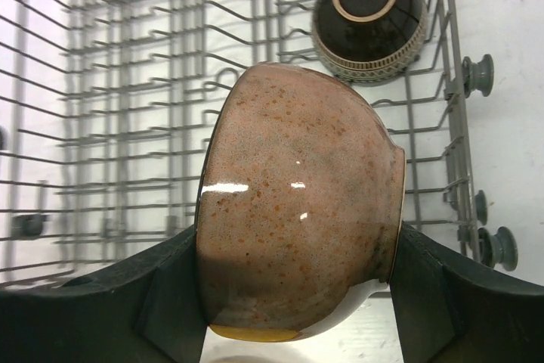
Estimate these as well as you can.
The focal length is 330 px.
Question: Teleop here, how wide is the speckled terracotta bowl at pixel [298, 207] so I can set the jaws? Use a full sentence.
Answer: Width-wise, the speckled terracotta bowl at pixel [298, 207] comes in at 6.8 cm.

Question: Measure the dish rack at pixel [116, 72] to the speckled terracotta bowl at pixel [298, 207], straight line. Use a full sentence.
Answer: In the real scene, the dish rack at pixel [116, 72] and the speckled terracotta bowl at pixel [298, 207] are separated by 40.7 cm, point to point.

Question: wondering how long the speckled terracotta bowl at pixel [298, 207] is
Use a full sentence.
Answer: In real life, the speckled terracotta bowl at pixel [298, 207] is about 9.6 cm long.

